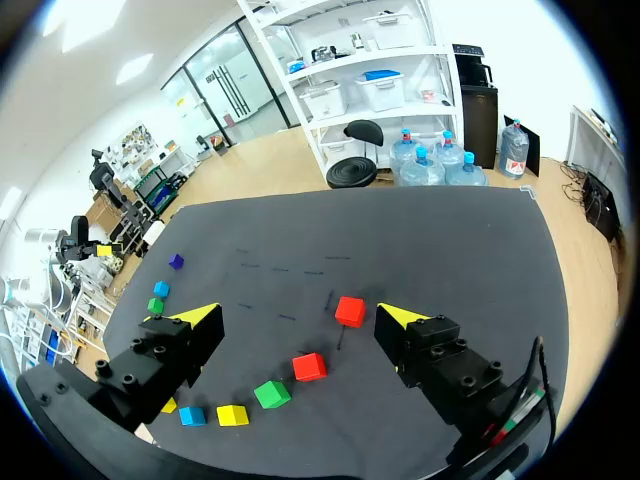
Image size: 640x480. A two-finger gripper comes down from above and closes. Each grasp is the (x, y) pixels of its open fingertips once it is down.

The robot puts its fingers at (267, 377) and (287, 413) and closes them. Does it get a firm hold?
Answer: Yes

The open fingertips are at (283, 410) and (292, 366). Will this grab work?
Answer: No

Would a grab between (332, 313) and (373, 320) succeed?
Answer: Yes

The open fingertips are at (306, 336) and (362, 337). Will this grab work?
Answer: No

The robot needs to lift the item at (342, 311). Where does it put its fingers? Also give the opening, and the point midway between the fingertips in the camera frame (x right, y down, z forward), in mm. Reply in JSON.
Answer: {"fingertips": [[334, 311], [372, 318]], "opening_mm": 54, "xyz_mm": [62, 110, 262]}

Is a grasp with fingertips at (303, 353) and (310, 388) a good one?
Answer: Yes

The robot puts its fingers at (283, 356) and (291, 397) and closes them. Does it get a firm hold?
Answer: No

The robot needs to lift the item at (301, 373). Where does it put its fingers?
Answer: [[294, 373], [333, 363]]

